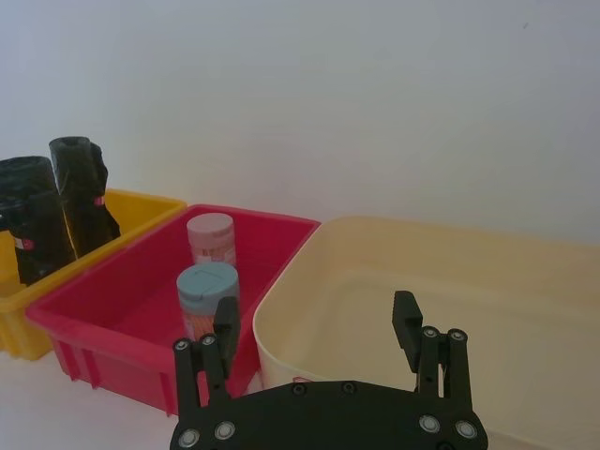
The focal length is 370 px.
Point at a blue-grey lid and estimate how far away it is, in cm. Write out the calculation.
Position in the image: (209, 281)
Edges: (178, 293), (238, 283)
Apparent size = sqrt((238 - 178)^2 + (293 - 283)^2) = 61 px
True size ≈ 4.7 cm
Distance from the camera = focal length * true size / apparent size = 370 * 4.7 / 61 = 28.5 cm
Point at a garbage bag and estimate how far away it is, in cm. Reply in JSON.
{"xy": [80, 169], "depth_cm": 40.6}
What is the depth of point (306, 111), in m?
0.484
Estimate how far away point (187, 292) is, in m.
0.285
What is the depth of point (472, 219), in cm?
46.8
